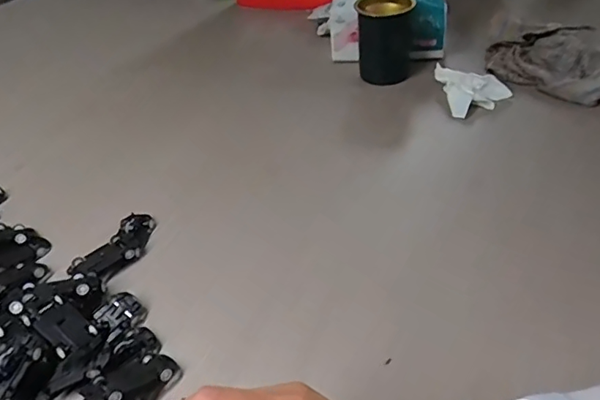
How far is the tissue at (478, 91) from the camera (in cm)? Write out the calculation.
Edges: (434, 78), (512, 95)
Real size ~ 9.9 cm
Apparent size = sqrt((512 - 434)**2 + (95 - 78)**2) = 80 px
Focal length ~ 520 px
Depth = focal length * real size / apparent size = 520 * 9.9 / 80 = 64.3 cm
